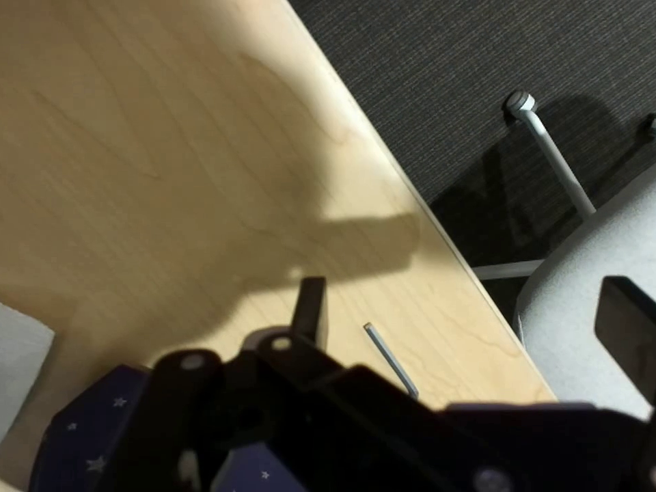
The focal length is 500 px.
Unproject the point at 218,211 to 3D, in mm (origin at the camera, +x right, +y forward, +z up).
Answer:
(-50, 236, 16)

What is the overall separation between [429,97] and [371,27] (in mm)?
174

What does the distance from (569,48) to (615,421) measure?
108.3 centimetres

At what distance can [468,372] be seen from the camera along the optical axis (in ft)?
0.931

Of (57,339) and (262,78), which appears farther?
(57,339)

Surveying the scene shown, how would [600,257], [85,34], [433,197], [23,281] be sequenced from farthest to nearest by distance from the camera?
[433,197] → [600,257] → [23,281] → [85,34]

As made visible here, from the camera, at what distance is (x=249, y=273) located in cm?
24.8

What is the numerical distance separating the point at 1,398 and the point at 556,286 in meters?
0.601

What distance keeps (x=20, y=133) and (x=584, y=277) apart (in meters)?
0.622

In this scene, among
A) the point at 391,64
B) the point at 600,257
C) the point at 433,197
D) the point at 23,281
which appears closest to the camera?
the point at 23,281

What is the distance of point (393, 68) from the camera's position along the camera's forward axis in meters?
0.963

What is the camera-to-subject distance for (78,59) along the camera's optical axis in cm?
20.9

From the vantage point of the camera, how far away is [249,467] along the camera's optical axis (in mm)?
238

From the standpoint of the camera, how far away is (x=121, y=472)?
0.082 meters

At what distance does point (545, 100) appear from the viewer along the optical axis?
1.014 metres

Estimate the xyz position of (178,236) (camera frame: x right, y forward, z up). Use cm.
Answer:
(-6.9, 23.8, 0.4)

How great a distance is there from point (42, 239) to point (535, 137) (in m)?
0.930

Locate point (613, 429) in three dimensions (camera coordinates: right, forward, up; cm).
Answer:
(5.2, 8.8, -3.4)

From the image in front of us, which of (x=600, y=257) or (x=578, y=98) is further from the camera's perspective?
(x=578, y=98)

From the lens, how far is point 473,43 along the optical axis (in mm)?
963

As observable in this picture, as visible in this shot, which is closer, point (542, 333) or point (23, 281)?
point (23, 281)

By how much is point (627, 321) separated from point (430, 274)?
0.416 feet

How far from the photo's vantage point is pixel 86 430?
225 millimetres
